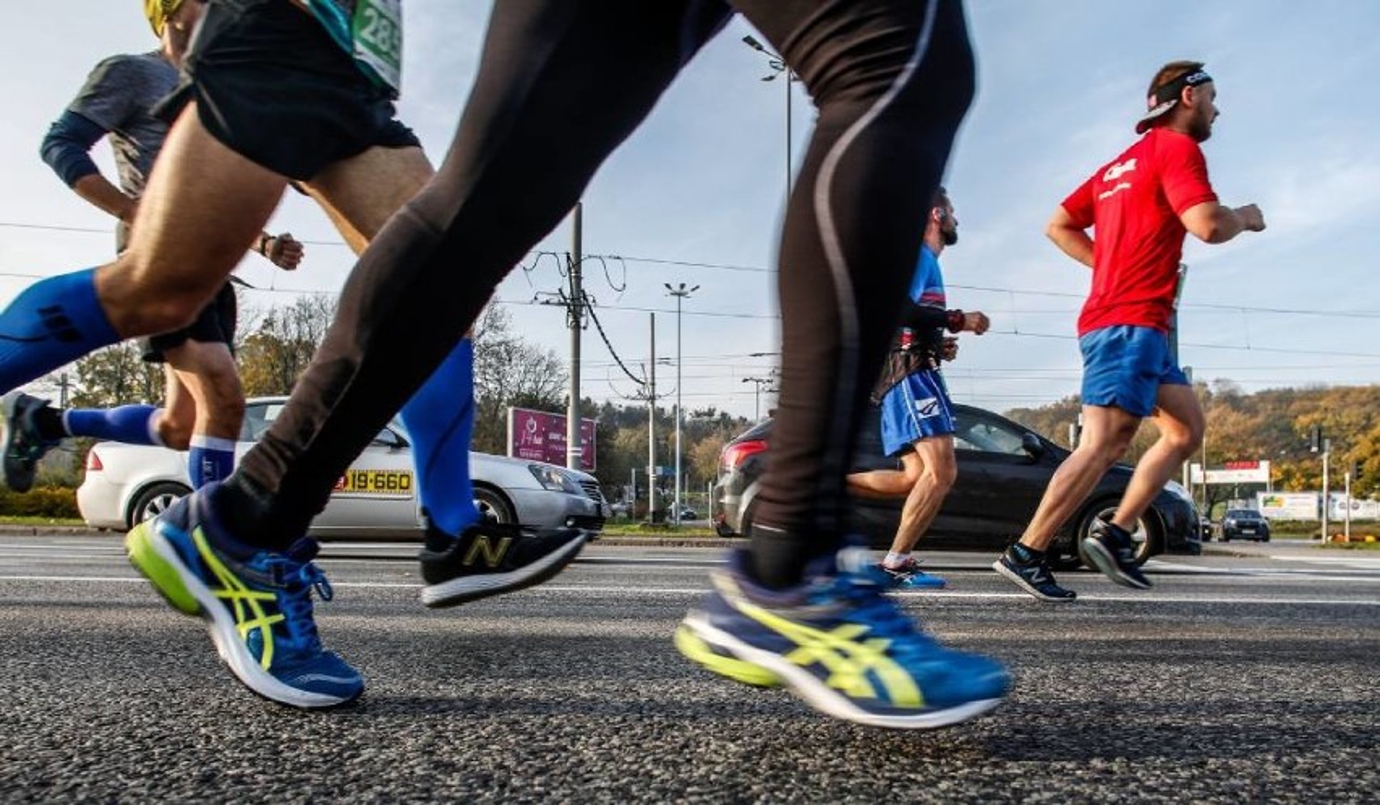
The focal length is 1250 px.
<question>Guess the length of the black new balance sneaker at (493, 561).</question>
<answer>0.29 m</answer>
<question>The black new balance sneaker at (493, 561) width?</question>
<answer>0.13 m</answer>
<question>How wide is the blue compression sock at (446, 441), so I know how far to open the claw?</question>
<answer>0.11 m</answer>
